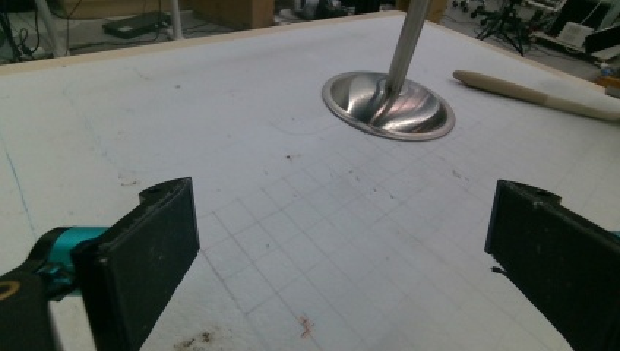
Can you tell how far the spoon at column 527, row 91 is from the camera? approx. 40.6 cm
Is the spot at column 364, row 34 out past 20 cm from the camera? yes
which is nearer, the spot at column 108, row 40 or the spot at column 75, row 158 the spot at column 75, row 158
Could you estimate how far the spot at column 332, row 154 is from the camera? approx. 27.7 cm
